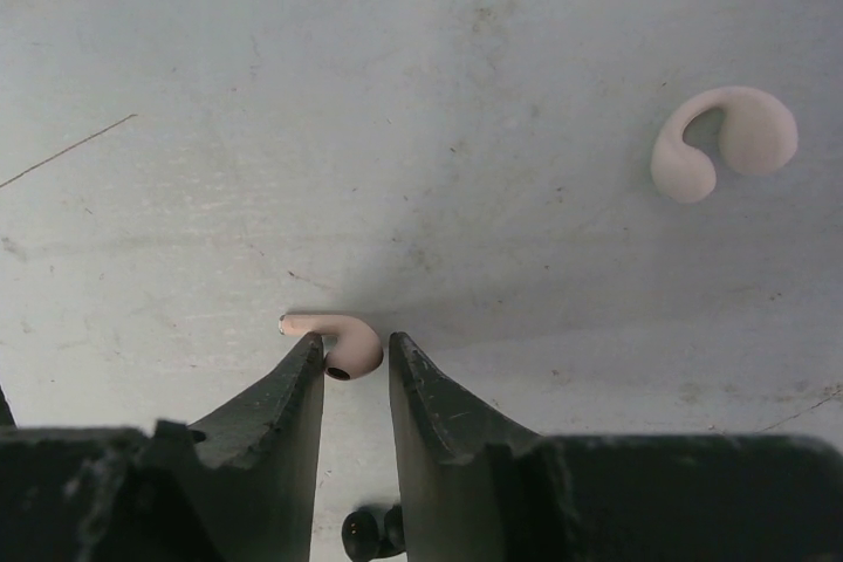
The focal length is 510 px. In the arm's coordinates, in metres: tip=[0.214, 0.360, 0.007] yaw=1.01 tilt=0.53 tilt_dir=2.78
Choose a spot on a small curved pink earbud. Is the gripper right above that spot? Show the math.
Small curved pink earbud: at (348, 342)
Where the gripper would land: (354, 342)
Gap right in the image ≈ -0.002 m
Gap up in the image ≈ 0.001 m
Image right, in the arm's axes = (cos(yaw), sin(yaw)) = (cos(1.01), sin(1.01)) = (0.532, 0.847)
Image up, in the arm's axes = (-sin(yaw), cos(yaw)) = (-0.847, 0.532)
Move = gap right × image right + gap up × image up = -0.002 × (0.532, 0.847) + 0.001 × (-0.847, 0.532) = (-0.002, -0.001) m
New position = tip + move = (0.214, 0.360) + (-0.002, -0.001) = (0.212, 0.359) m
Length of the move = √((-0.002)² + (-0.001)²) = 0.002 m
Lined up (within 0.02 m)? 0.002 < 0.02, so yes
